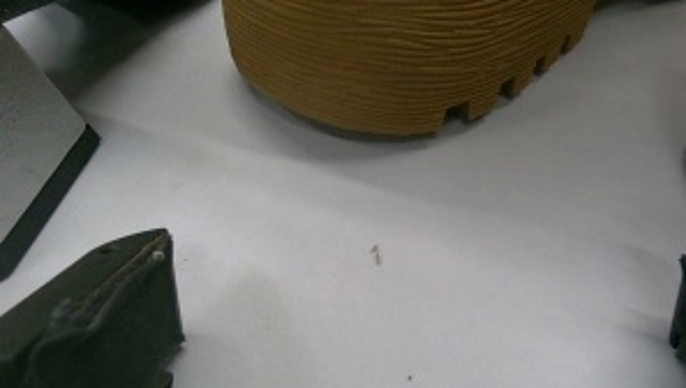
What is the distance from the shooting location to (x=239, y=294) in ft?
0.340

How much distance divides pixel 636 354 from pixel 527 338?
2.0 cm

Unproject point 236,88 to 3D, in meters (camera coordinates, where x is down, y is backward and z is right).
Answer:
(-0.031, -0.156, -0.032)

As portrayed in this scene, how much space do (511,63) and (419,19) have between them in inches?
1.36

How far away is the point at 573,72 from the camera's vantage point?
0.155 metres

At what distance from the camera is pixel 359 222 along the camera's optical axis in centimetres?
11.5

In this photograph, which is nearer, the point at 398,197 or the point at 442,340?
the point at 442,340

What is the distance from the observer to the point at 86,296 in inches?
2.51

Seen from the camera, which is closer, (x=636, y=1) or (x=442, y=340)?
(x=442, y=340)

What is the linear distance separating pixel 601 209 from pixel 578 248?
0.57 inches

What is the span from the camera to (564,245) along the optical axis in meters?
0.107

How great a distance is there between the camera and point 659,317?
0.307ft

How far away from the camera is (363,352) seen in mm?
93

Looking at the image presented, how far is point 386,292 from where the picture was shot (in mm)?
102

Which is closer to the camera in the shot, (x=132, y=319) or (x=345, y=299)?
(x=132, y=319)

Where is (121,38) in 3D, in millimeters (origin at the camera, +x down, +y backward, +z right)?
(-53, -180, -75)

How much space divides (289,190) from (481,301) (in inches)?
2.09

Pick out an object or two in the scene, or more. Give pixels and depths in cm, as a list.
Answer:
- ridged boot soles [446, 40]: 11.2 cm
